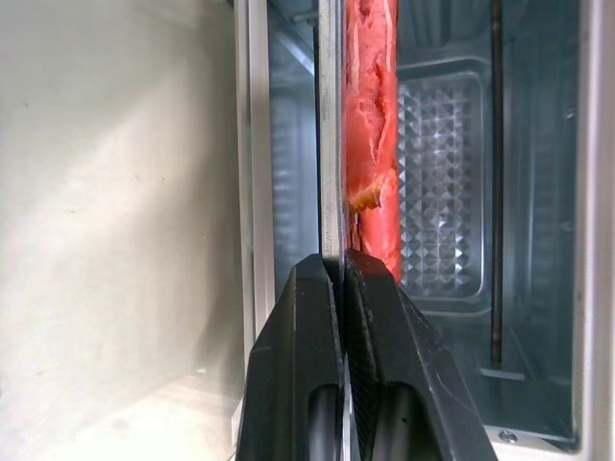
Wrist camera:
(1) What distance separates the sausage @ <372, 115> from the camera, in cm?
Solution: ~9.9 centimeters
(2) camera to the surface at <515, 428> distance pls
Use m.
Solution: ~0.181 meters
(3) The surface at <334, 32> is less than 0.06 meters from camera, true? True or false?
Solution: false
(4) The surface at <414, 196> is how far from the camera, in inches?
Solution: ~14.3 inches
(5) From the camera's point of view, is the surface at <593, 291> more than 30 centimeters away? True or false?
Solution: false
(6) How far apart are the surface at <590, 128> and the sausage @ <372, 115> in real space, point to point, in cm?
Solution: ~10.5 centimeters
